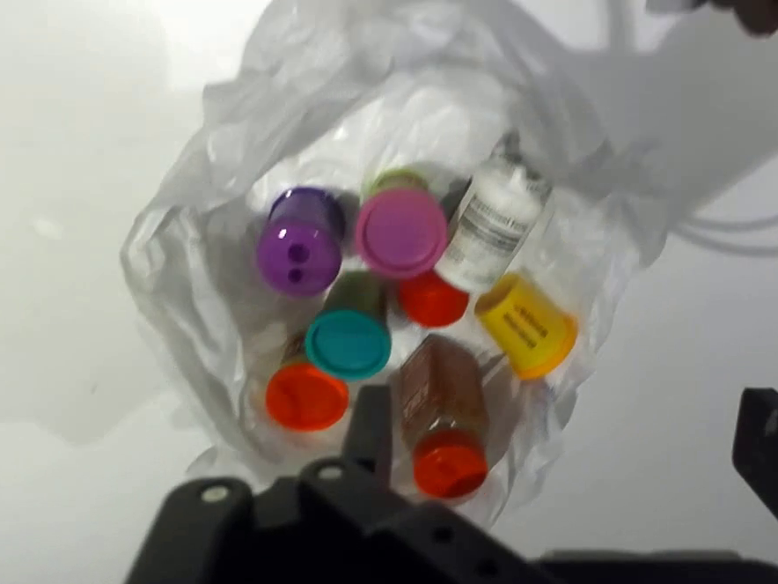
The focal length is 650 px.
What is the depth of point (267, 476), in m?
0.337
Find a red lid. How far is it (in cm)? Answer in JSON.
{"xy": [433, 299], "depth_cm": 39.4}
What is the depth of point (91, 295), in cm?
42.2
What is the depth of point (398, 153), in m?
0.379
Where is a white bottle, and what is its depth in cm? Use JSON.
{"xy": [492, 224], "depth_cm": 36.2}
